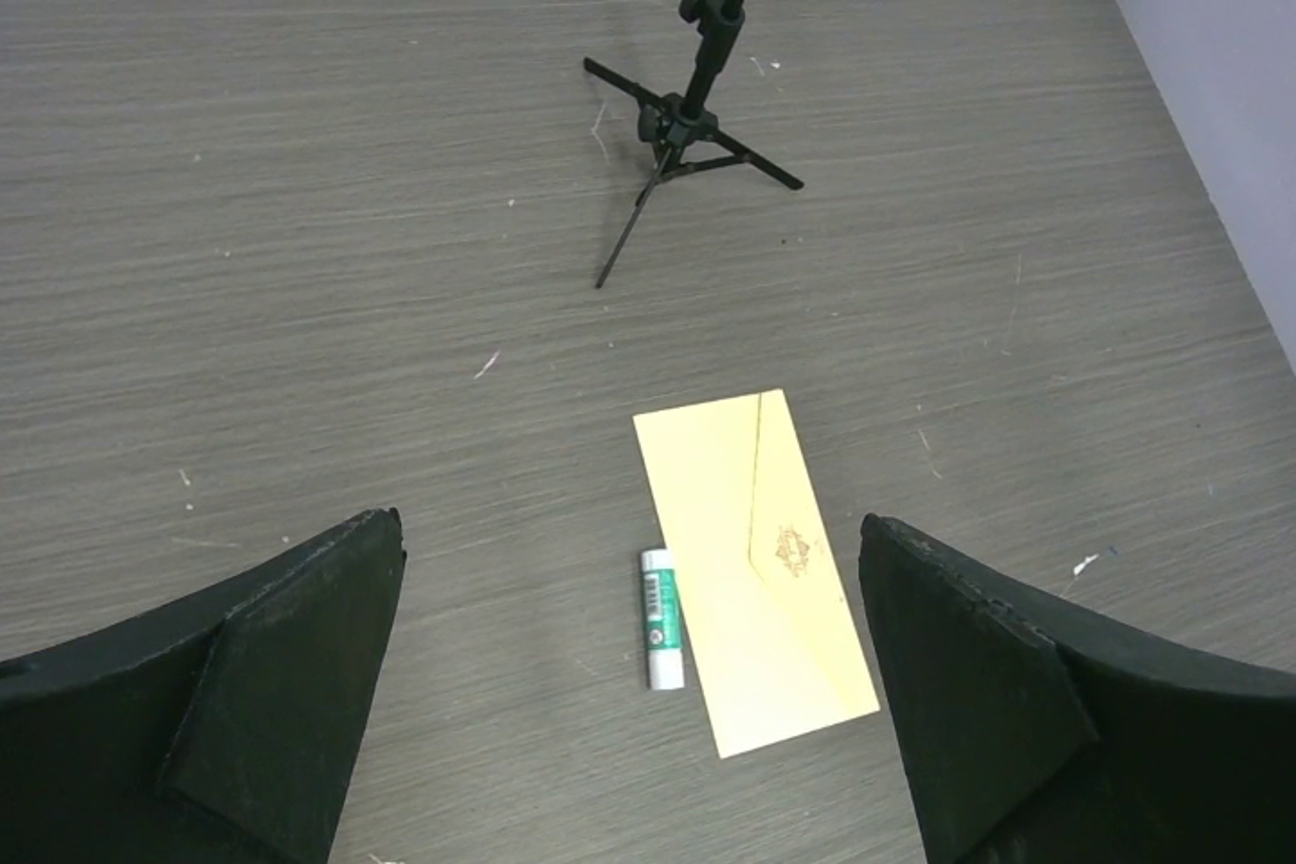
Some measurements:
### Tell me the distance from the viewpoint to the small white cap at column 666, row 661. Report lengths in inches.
About 18.0 inches.

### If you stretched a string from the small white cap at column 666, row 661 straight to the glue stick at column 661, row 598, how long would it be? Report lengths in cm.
About 3.7 centimeters.

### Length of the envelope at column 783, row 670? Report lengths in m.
About 0.217 meters.

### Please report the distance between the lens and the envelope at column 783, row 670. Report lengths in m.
About 0.486 meters.

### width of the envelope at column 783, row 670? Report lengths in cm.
About 10.6 centimeters.

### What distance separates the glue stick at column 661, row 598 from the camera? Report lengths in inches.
About 18.4 inches.

